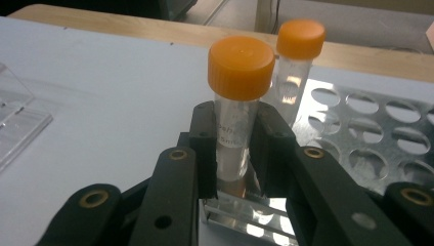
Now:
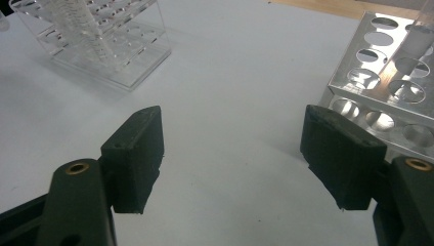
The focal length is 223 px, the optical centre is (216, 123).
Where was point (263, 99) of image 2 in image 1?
hidden
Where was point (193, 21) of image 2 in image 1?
[86, 72]
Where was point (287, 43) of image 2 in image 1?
[187, 90]
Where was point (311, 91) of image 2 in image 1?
hidden
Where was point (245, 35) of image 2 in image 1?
[143, 85]
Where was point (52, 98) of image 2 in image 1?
out of view
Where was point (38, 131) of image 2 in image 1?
out of view
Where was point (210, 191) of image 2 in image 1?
out of view
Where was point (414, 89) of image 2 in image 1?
hidden
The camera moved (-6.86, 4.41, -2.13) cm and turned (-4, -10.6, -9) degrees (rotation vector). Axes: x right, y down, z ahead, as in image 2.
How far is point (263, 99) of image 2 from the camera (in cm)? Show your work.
Same point in image 1: hidden, so can't triangulate
Depth by eye ≈ 23.3 cm
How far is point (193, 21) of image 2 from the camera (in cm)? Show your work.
Same point in image 1: (86, 72)
Lens distortion: small
Corrected for the turn = (86, 72) rotated by (4, 10.6, 9) degrees = (144, 45)
Parallax in x = 144 − 193 = -49 px
Pixels from centre = 144 − 216 = -72 px
Depth = (focal length × move right − pixels from centre × move ahead) / parallax = (223 × (-6.86) − (-72) × (-2.13)) / (-49) = (-1529.78 − 153.36) / (-49) = -1683.14 / (-49) = 34.3 cm
